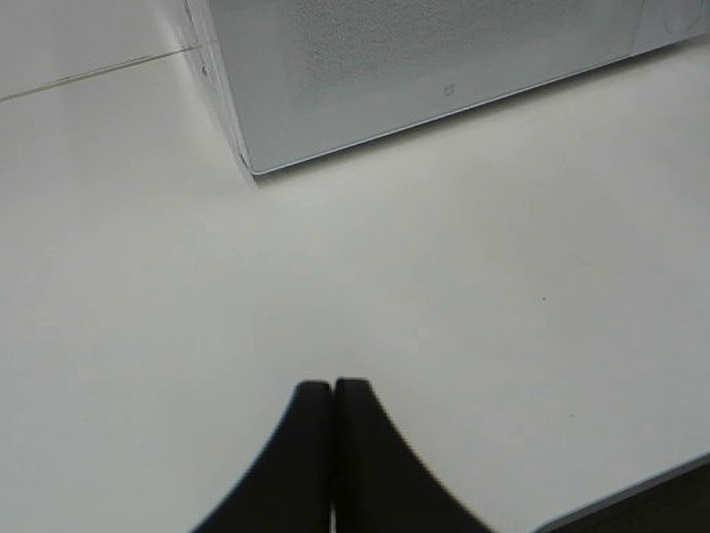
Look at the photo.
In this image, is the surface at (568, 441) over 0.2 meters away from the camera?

Yep

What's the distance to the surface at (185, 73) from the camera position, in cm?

66.6 centimeters

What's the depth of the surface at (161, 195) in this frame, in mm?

549 millimeters

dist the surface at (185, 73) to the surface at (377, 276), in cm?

34.0 centimeters

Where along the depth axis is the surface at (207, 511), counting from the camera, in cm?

37.0 centimeters

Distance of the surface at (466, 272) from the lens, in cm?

46.7 centimeters

